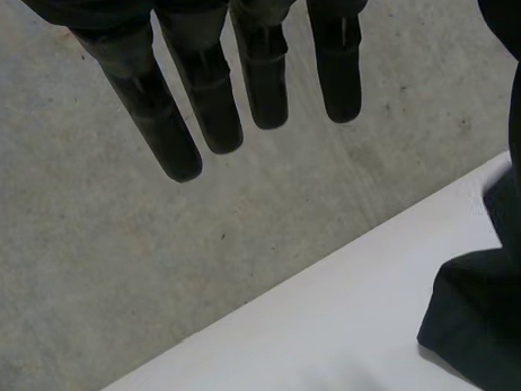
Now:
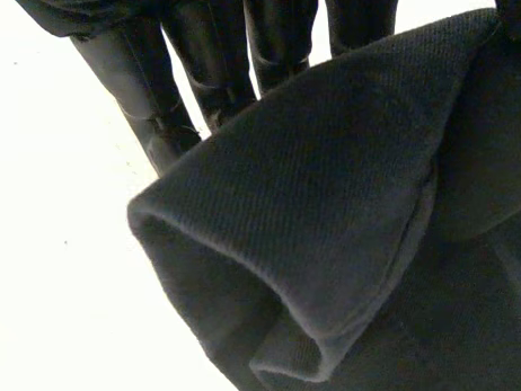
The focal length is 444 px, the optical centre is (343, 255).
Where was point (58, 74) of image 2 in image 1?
out of view
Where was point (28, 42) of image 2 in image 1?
out of view
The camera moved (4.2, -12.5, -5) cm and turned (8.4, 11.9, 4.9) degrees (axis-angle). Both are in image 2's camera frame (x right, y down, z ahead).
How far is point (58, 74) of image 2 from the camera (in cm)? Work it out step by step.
In image 1: out of view, so can't triangulate
Depth by eye ≈ 59.9 cm
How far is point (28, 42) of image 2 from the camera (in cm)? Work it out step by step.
In image 1: out of view, so can't triangulate
Depth by eye ≈ 58.4 cm
